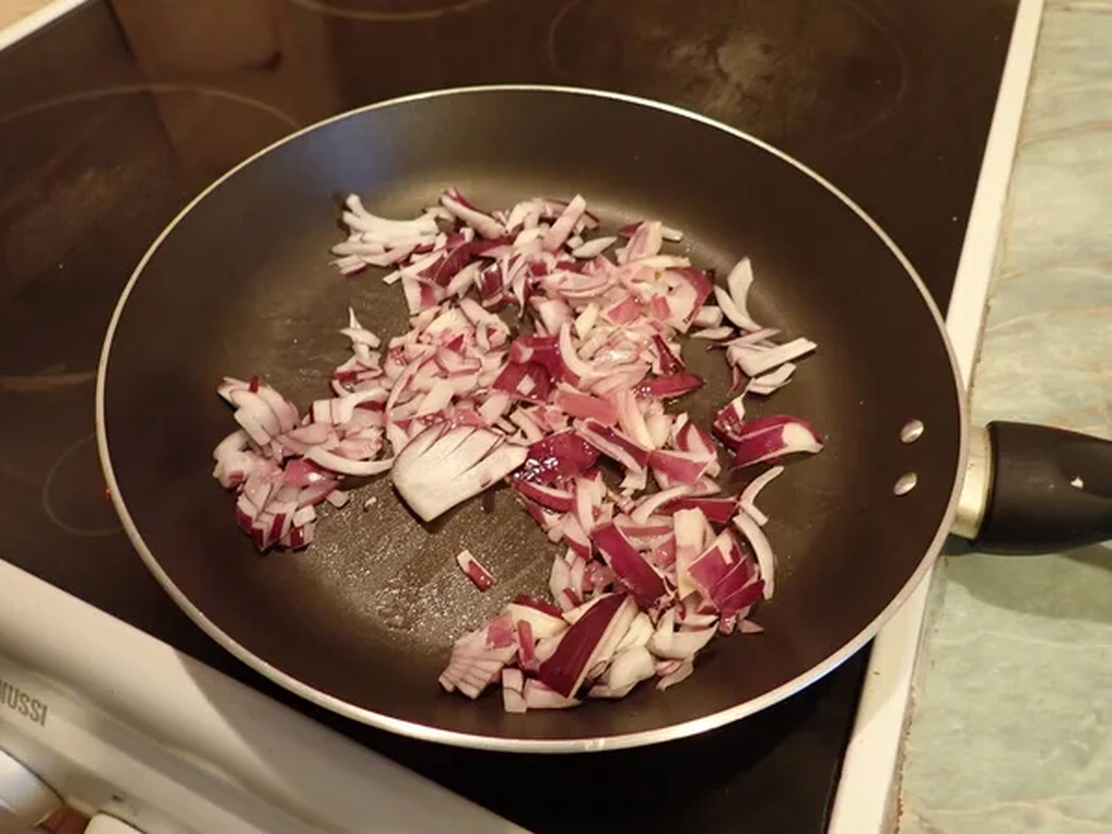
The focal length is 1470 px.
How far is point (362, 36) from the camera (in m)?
0.668
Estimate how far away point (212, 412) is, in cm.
52.3
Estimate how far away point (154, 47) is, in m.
0.661
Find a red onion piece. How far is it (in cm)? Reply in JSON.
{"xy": [584, 644], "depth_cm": 45.5}
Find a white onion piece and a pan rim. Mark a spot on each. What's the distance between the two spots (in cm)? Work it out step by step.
White onion piece: pixel (453, 467), depth ~ 50.6 cm
Pan rim: pixel (532, 744), depth ~ 41.2 cm
Offset across the image ~ 7.9 cm
Depth offset = 50.6 - 41.2 = 9.4 cm
Distance = sqrt(offset across the image**2 + depth offset**2) = sqrt(7.9**2 + 9.4**2) = 12.3 cm
